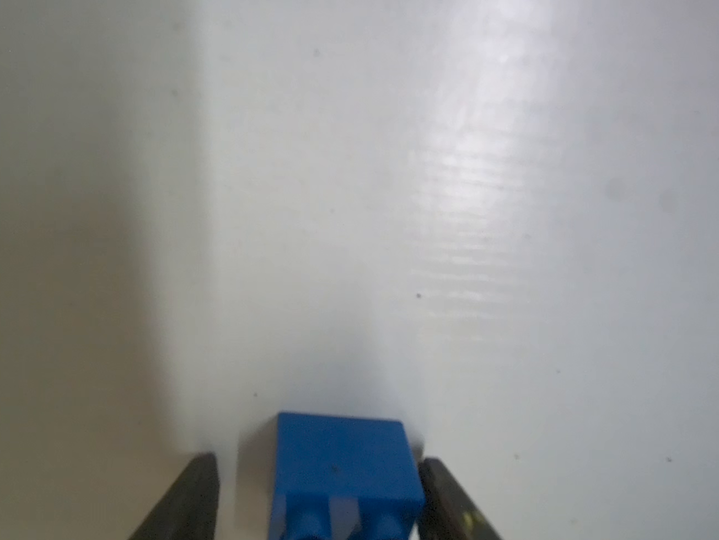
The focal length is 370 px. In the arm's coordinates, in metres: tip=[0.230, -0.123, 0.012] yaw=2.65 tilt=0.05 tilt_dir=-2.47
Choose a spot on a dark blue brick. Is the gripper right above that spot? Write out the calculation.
Dark blue brick: at (348, 472)
Spot straight below the gripper: (316, 476)
Error right in the image ≈ 0.006 m
Error up in the image ≈ 0.017 m
Image right, in the arm's axes = (cos(yaw), sin(yaw)) = (cos(2.65), sin(2.65)) = (-0.882, 0.472)
Image up, in the arm's axes = (-sin(yaw), cos(yaw)) = (-0.472, -0.882)
Move = error right × image right + error up × image up = 0.006 × (-0.882, 0.472) + 0.017 × (-0.472, -0.882) = (-0.013, -0.012) m
New position = tip + move = (0.230, -0.123) + (-0.013, -0.012) = (0.217, -0.135) m
Length of the move = √((-0.013)² + (-0.012)²) = 0.018 m
Lined up (within 0.02 m)? 0.018 < 0.02, so yes
